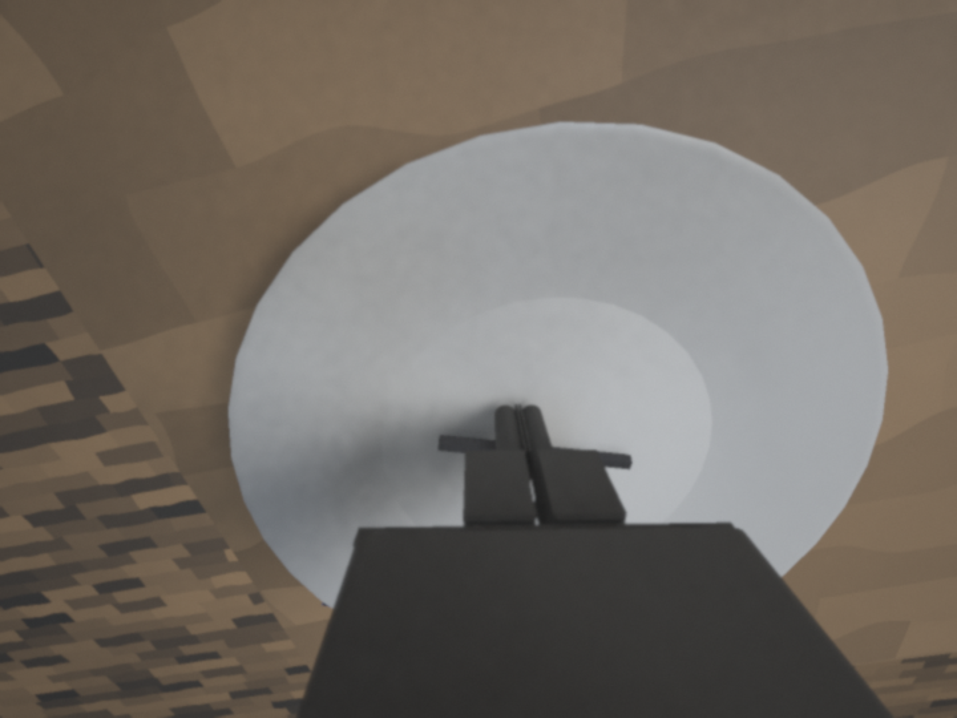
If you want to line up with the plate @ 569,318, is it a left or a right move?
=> Right
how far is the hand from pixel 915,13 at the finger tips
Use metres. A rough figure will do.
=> 0.17 m
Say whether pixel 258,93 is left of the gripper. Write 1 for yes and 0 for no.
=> 1
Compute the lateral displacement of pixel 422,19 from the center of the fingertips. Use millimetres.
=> Left by 32 mm
